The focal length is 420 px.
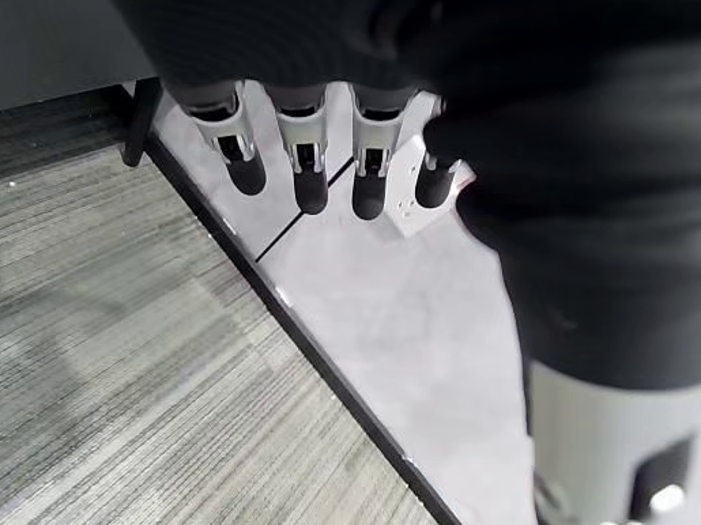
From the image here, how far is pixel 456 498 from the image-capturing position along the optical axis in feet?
2.172

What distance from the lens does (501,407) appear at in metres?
0.524

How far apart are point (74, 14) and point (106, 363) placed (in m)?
0.394

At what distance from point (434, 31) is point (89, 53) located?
15.43 inches

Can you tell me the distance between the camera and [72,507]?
0.462 metres

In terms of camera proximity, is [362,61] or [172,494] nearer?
[362,61]

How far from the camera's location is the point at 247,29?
70 mm

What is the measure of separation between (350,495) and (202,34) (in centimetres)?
70.2

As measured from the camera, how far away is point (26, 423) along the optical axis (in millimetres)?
467

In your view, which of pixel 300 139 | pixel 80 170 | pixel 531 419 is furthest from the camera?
pixel 80 170

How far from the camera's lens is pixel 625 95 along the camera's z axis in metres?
0.047

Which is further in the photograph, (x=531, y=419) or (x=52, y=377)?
(x=52, y=377)

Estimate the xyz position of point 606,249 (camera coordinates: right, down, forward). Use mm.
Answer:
(32, -2, 55)

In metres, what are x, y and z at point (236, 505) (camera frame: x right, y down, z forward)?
(-0.149, 0.318, 0.555)

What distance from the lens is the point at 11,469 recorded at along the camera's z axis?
17.55 inches

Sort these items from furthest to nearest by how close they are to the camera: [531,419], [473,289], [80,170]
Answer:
1. [80,170]
2. [473,289]
3. [531,419]

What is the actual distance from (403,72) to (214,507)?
0.609 metres

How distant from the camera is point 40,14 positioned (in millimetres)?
287

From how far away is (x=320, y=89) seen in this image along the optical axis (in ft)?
0.383

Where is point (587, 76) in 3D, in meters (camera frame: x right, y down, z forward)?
(0.026, -0.020, 0.047)

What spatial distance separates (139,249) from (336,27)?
626mm

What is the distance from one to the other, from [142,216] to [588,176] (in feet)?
2.221

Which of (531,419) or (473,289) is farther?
(473,289)
